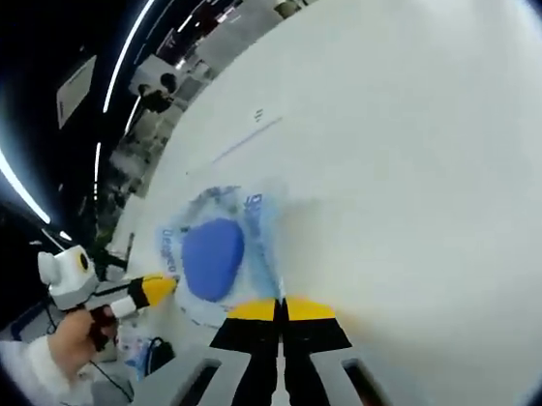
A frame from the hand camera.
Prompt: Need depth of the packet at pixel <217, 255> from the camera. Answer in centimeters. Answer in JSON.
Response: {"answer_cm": 16.2}

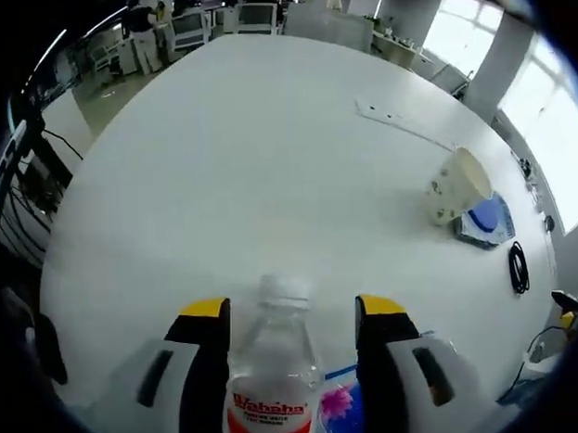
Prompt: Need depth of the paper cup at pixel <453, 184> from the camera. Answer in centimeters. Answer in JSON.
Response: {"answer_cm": 13.8}

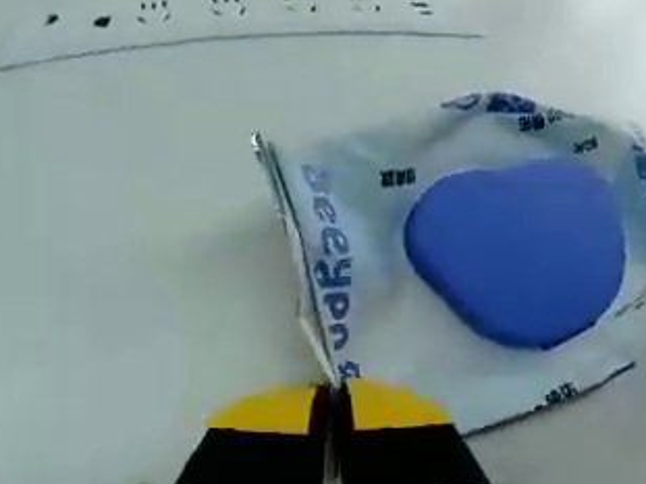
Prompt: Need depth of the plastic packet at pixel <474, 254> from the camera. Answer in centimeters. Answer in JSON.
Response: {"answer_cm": 14.4}

